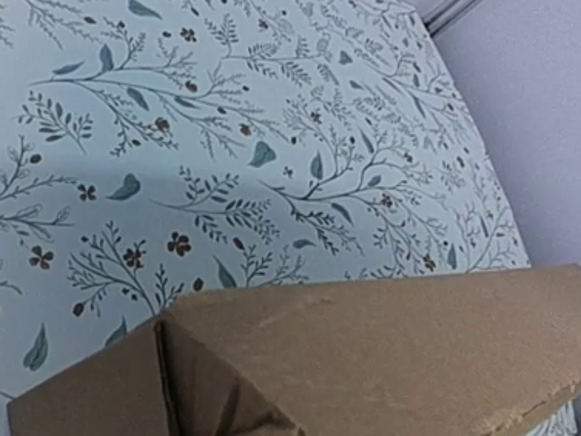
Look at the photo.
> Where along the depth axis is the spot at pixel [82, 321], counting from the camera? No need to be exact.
Approx. 27 cm.
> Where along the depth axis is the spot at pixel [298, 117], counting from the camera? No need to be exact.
Approx. 48 cm.
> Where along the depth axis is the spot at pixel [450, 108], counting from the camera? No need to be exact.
Approx. 72 cm.
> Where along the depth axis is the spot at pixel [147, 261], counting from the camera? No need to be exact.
Approx. 31 cm.
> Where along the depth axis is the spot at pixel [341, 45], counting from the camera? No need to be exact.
Approx. 59 cm.
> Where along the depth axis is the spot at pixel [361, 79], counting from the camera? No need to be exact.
Approx. 59 cm.
